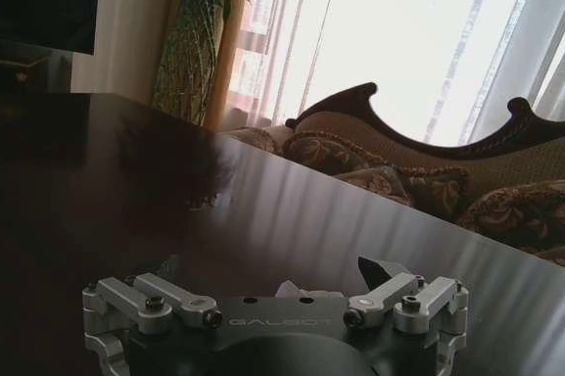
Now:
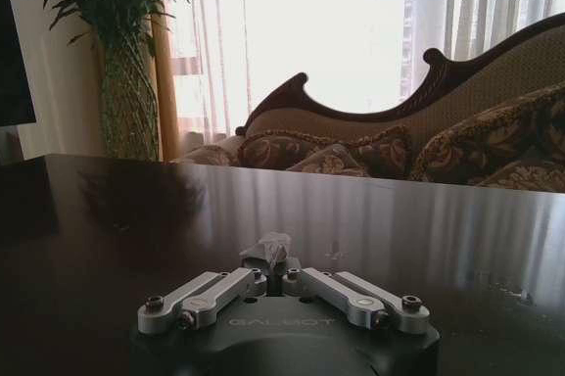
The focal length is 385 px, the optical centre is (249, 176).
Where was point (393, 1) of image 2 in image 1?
[488, 36]
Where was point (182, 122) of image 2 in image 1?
[231, 96]
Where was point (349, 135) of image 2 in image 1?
[403, 161]
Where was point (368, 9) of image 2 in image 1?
[459, 37]
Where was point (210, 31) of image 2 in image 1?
[287, 14]
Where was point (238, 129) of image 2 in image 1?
[289, 121]
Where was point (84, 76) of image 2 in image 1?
[150, 23]
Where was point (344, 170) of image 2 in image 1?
[390, 196]
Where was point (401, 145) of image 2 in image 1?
[457, 188]
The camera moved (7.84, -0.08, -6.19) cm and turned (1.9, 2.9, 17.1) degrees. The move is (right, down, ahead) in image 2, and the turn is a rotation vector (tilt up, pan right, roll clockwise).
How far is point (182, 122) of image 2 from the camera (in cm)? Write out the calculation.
In image 1: (231, 96)
Lens distortion: small
Without the rotation = (231, 96) rotated by (-1.9, -2.9, -17.1) degrees = (191, 120)
Disparity in x = 191 − 182 = 9 px, too small to triangulate
Depth ≈ 284.7 cm
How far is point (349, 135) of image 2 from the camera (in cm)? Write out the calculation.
In image 1: (403, 161)
Lens distortion: small
Without the rotation = (403, 161) rotated by (-1.9, -2.9, -17.1) degrees = (372, 133)
Disparity in x = 372 − 349 = 23 px
Pixels from centre = 372 − 249 = 123 px
Depth = (focal length × move right − pixels from centre × move ahead) ÷ disparity = (385 × 7.84 − 123 × (-6.19)) ÷ 23 = (3018.4 − (-761.37)) ÷ 23 = 3779.77 ÷ 23 = 164.3 cm
